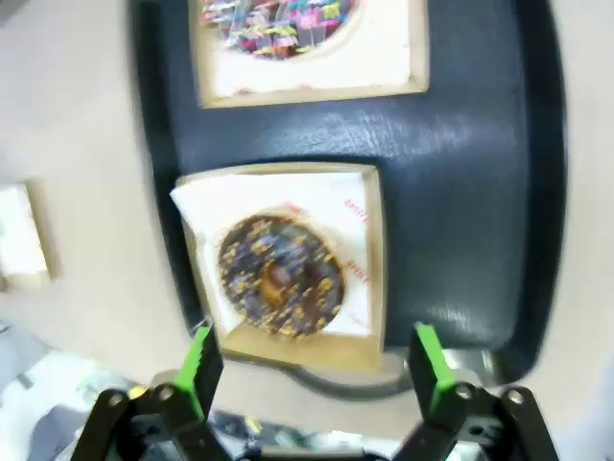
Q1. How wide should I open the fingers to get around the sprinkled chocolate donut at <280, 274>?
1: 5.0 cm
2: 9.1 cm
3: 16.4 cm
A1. 2

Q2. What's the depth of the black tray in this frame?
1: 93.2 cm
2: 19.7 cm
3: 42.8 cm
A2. 2

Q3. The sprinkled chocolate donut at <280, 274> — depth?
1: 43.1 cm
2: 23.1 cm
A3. 2

